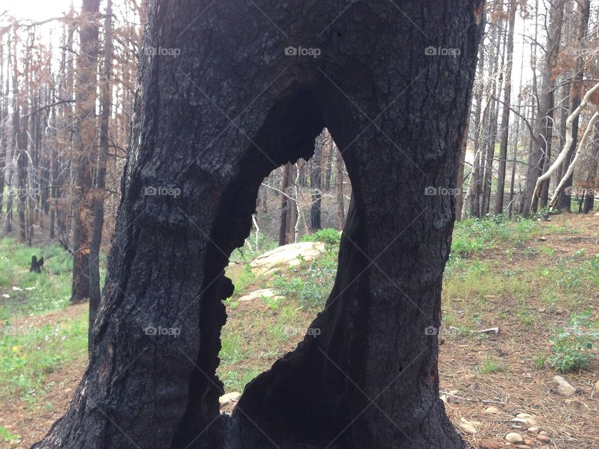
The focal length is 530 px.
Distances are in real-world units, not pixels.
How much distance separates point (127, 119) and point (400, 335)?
21.1ft

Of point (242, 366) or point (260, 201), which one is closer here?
point (242, 366)

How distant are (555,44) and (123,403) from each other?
16.1 m

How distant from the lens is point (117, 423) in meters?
2.23

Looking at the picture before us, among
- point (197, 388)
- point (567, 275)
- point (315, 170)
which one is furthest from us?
point (315, 170)

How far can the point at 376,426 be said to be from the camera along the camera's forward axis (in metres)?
2.52

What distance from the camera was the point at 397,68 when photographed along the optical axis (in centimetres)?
215

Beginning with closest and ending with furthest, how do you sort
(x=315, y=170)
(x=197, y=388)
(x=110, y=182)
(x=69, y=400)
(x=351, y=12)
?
1. (x=351, y=12)
2. (x=197, y=388)
3. (x=69, y=400)
4. (x=110, y=182)
5. (x=315, y=170)

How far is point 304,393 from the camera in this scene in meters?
3.13

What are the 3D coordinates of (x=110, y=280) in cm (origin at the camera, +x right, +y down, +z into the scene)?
(-82, 24, 230)

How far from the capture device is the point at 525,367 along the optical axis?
177 inches

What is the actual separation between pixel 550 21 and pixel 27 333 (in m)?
16.7

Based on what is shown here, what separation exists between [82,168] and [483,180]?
22016mm

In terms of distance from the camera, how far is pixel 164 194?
216cm

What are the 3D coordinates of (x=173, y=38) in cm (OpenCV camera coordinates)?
(-52, -76, 219)

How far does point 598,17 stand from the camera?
57.6 feet

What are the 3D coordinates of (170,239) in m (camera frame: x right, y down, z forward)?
(-0.53, 0.06, 2.18)

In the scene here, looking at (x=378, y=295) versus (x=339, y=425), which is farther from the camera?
(x=339, y=425)

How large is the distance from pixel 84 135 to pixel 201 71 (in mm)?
4943

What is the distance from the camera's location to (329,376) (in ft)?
9.80

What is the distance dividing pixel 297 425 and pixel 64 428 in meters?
1.28

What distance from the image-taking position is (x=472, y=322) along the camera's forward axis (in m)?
5.60
